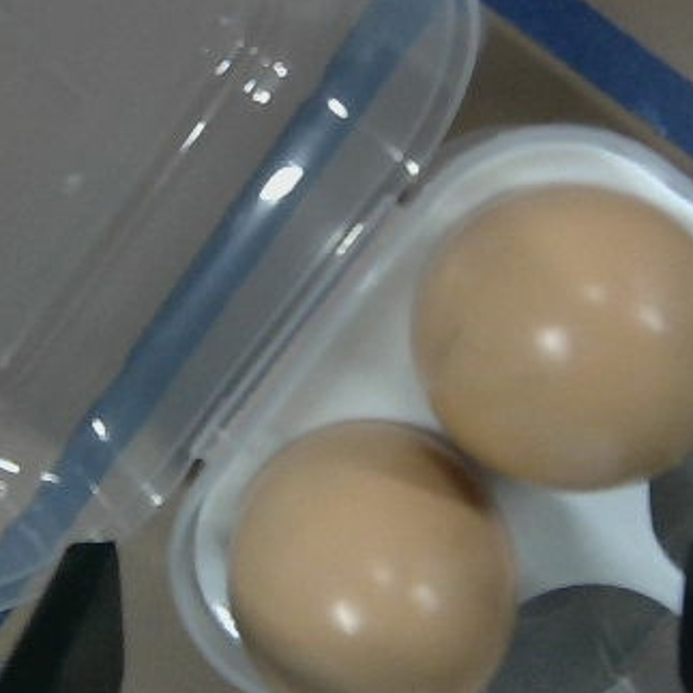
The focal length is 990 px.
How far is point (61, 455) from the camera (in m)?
0.184
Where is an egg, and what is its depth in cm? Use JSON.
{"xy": [370, 548], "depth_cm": 12.8}
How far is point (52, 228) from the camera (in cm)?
17.6
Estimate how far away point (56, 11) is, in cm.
16.7
